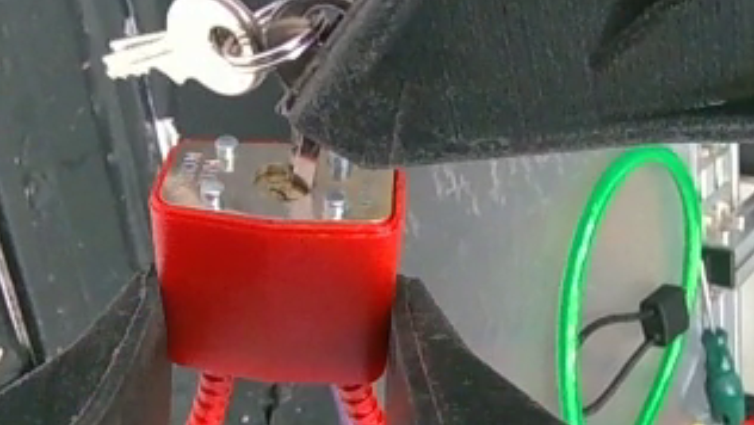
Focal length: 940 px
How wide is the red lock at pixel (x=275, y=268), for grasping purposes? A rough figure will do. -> Approximately 32 millimetres.
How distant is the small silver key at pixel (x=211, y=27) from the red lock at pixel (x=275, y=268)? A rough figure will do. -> It comes to 32 millimetres.
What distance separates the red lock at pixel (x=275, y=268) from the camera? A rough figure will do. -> Close to 123 millimetres.
